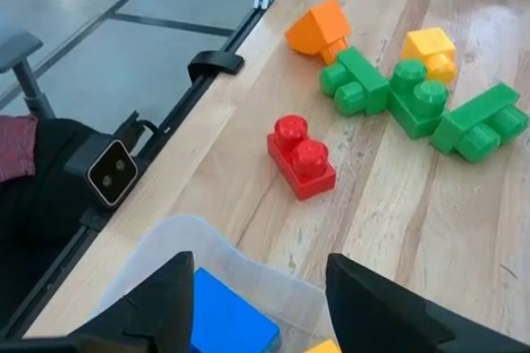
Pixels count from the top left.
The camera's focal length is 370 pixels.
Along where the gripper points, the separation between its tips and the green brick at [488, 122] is 0.191 m.
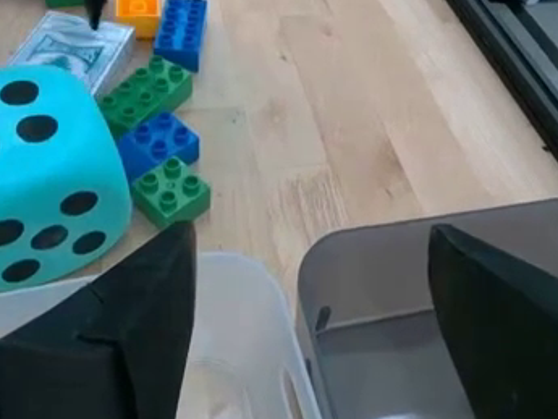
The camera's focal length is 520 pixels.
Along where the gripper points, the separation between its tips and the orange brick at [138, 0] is 0.317 m.
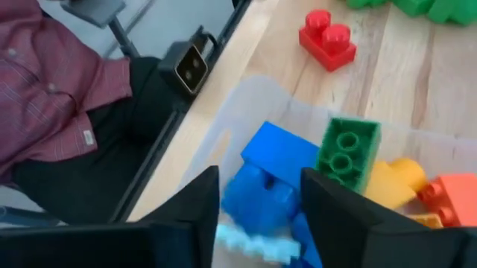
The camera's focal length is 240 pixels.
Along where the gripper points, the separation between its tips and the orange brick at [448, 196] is 0.028 m.
